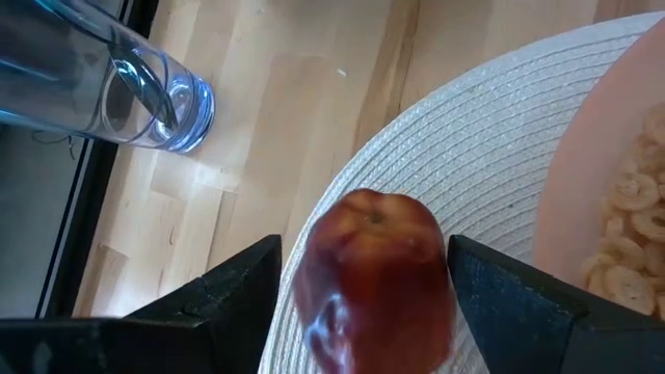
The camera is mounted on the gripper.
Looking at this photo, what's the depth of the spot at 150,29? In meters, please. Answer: 0.288 m
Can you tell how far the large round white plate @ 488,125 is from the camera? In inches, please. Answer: 6.4 in
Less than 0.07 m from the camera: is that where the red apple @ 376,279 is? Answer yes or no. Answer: no
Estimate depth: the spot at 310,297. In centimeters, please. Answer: 10.8 cm
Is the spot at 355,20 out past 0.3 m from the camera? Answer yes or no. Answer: no
